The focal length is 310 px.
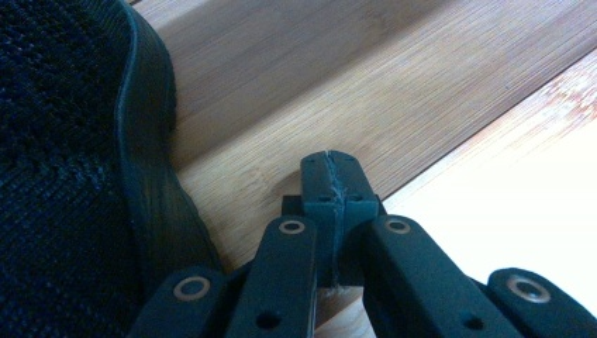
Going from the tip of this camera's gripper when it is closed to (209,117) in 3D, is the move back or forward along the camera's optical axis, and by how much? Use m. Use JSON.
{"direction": "forward", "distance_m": 0.029}

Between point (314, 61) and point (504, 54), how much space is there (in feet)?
0.26

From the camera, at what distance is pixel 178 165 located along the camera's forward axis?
133mm

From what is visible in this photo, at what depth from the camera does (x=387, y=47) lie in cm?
13.9

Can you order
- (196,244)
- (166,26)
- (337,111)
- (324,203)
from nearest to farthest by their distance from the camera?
(324,203) < (196,244) < (337,111) < (166,26)

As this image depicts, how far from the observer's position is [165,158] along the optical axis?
0.393ft

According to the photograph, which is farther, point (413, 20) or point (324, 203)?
point (413, 20)

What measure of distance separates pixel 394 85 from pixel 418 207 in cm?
5.4

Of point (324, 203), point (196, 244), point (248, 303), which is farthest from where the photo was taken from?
point (196, 244)

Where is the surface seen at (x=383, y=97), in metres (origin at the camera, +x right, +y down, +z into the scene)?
(0.036, -0.030, 0.128)

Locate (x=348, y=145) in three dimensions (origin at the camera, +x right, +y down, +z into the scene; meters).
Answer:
(0.020, -0.009, 0.122)

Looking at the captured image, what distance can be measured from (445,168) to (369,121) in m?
0.03

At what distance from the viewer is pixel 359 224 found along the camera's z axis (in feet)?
0.25

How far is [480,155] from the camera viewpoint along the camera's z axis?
11.0 centimetres

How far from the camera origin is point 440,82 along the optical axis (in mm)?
126

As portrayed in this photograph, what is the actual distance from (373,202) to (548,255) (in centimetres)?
6.7

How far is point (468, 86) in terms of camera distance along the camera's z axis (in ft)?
0.40

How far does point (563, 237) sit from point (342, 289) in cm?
7.5

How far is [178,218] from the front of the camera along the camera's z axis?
0.317ft

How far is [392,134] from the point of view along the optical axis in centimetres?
12.0

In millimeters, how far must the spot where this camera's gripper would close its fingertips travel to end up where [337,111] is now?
36

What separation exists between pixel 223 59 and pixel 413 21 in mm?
94

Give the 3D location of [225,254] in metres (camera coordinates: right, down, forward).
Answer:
(-0.025, 0.029, 0.105)

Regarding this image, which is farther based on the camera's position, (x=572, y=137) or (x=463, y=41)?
(x=463, y=41)

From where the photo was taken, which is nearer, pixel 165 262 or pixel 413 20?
pixel 165 262

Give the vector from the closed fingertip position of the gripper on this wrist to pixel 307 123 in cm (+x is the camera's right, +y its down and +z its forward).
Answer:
(-0.6, -2.7, 1.7)

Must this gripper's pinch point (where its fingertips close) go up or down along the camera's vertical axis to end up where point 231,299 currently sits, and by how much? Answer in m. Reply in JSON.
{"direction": "down", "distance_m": 0.019}
